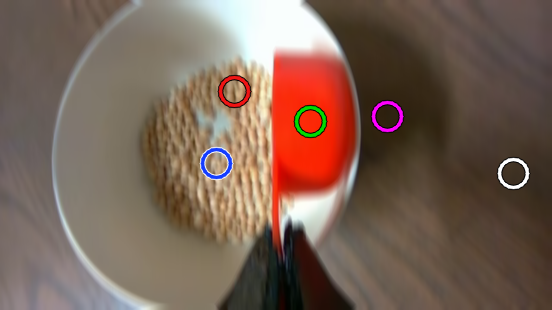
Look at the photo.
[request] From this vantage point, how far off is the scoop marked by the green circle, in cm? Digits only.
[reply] 10.1
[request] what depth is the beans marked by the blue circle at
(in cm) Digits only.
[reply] 19.7
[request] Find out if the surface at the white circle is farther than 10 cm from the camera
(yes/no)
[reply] yes
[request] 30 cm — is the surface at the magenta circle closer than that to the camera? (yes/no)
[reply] yes
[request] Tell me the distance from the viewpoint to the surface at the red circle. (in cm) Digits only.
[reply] 20.3
